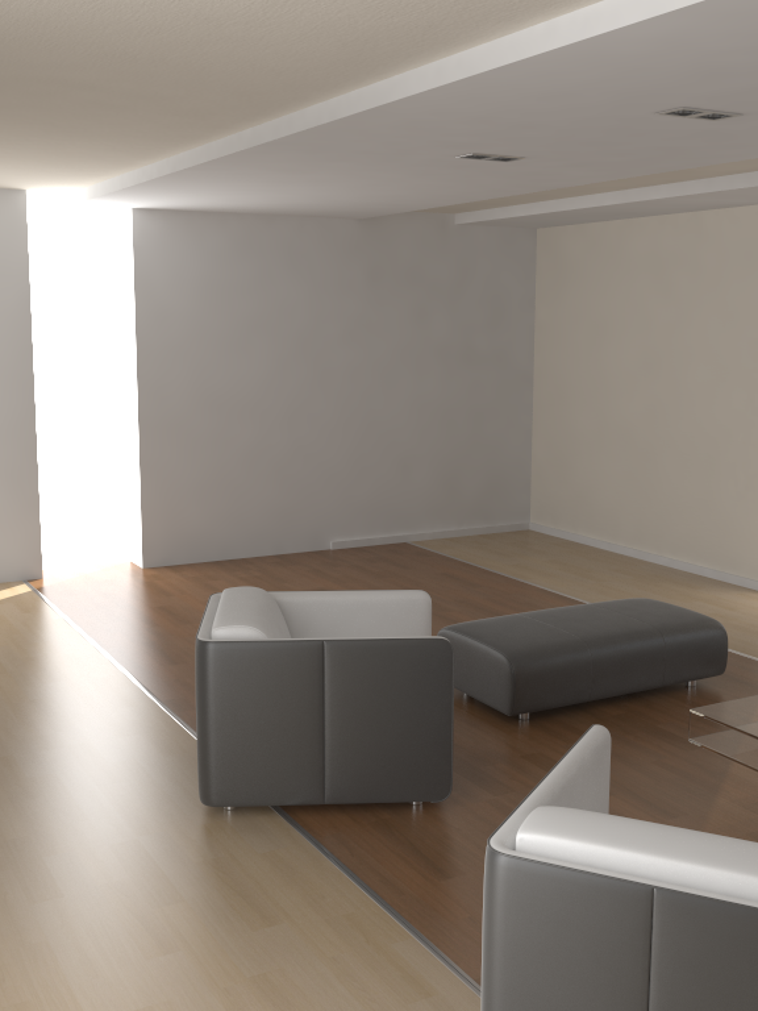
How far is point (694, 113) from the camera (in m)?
4.176
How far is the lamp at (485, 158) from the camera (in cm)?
538.3
